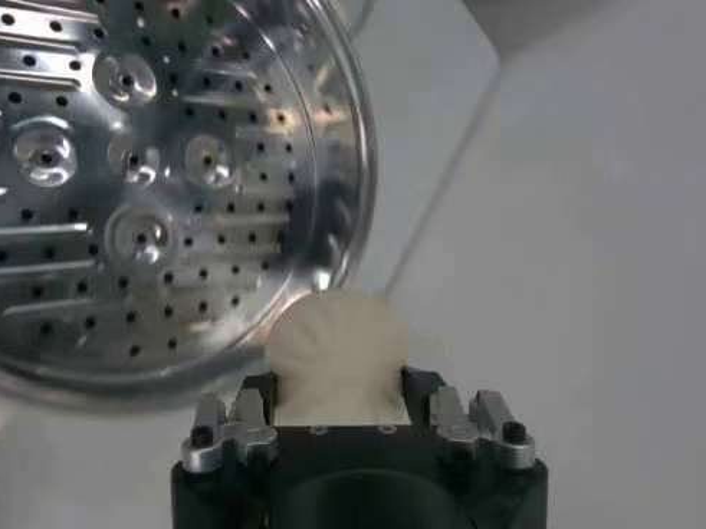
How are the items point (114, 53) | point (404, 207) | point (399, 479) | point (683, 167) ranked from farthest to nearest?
point (404, 207) → point (683, 167) → point (114, 53) → point (399, 479)

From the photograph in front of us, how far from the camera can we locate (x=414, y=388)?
221 millimetres

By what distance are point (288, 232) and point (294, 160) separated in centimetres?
5.6

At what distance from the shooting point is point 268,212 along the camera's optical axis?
1.171 feet

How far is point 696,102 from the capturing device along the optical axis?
1.584 feet

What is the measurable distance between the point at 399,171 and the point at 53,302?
43.2 centimetres

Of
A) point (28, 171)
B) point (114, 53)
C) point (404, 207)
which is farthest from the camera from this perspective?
point (404, 207)

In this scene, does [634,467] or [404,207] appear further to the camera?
[404,207]

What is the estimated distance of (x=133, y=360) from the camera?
0.30 meters

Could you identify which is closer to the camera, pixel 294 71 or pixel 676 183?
pixel 294 71

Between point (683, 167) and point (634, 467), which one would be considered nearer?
point (634, 467)

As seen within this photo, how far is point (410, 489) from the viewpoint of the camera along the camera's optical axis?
0.13m

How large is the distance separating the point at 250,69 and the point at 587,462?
0.37 metres

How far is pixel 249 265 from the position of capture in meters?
0.35

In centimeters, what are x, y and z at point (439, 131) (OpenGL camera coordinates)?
(11.5, 17.9, -65.5)

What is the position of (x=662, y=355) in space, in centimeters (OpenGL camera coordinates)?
(21.9, -6.5, -35.2)

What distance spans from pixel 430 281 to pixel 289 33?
32.5cm

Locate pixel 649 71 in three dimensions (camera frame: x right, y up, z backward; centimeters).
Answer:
(33.3, 21.8, -56.0)

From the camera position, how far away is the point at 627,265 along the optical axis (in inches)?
16.41

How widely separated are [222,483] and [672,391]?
0.32m

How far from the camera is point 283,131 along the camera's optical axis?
0.37 m

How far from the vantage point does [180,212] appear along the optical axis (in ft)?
1.07

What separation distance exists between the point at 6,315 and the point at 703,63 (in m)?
0.66
